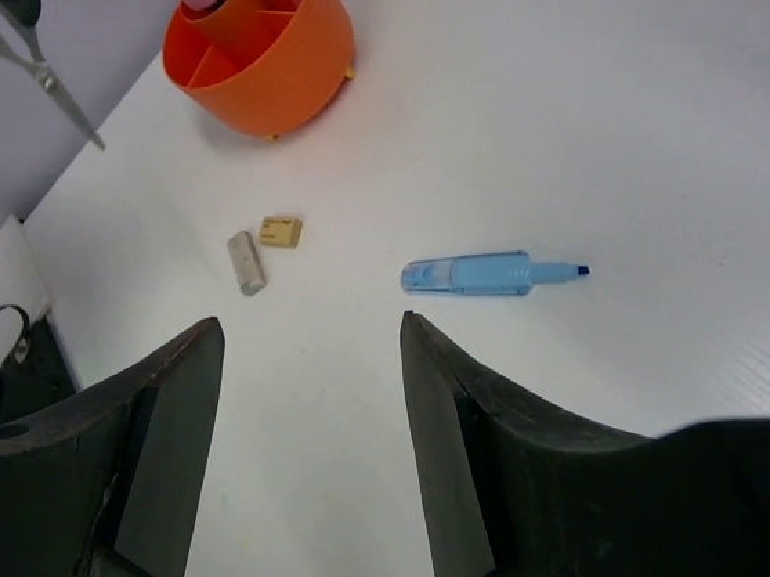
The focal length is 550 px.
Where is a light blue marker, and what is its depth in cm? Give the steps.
Position in the image: (503, 274)
Opposite edges: (402, 273), (588, 273)
Size in pixels = 588 - 402 = 186 px
Real size: about 11.3 cm
Depth = focal length * real size / size in pixels = 550 * 11.3 / 186 = 33.4 cm
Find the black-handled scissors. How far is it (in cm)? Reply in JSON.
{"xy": [21, 11], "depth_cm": 26.5}
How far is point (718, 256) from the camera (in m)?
0.285
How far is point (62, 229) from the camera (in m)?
0.618
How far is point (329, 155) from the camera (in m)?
0.448
